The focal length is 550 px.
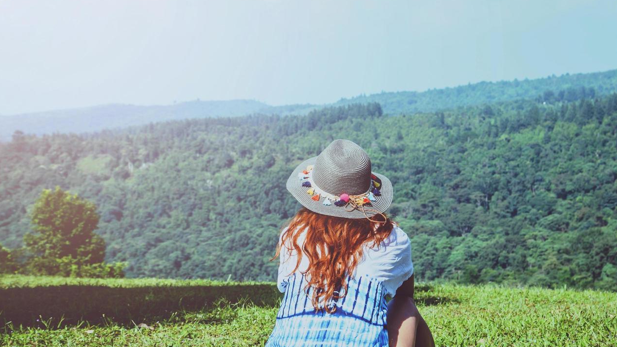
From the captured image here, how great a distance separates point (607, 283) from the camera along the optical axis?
38787 millimetres

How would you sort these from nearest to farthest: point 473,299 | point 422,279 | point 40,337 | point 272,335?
point 272,335, point 40,337, point 473,299, point 422,279

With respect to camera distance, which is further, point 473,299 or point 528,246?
point 528,246

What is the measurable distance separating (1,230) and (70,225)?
181 feet

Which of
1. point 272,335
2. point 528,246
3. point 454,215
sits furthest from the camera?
point 454,215

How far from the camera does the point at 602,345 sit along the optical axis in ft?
13.5

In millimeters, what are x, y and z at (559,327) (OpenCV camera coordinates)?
(2294, 1407, 4899)

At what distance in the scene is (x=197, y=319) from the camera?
18.6ft

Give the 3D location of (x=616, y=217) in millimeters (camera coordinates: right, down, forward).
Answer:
(34654, 4941, 60372)

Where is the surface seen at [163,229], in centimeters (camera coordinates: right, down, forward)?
(-2047, 795, 7948)

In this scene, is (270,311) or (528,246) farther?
(528,246)

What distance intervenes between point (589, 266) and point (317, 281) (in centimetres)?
4656

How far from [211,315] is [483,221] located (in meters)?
62.2

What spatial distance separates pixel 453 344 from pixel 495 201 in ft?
230

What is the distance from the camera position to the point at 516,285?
376 inches

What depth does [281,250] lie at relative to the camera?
2.79 meters

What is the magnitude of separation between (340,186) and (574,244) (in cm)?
5070

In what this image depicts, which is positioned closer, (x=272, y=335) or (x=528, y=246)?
(x=272, y=335)

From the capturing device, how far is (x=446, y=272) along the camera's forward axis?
46807 millimetres

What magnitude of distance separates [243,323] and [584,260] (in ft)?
145

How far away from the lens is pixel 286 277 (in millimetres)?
2768

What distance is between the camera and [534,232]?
58364 millimetres

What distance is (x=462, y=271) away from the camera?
44931 millimetres
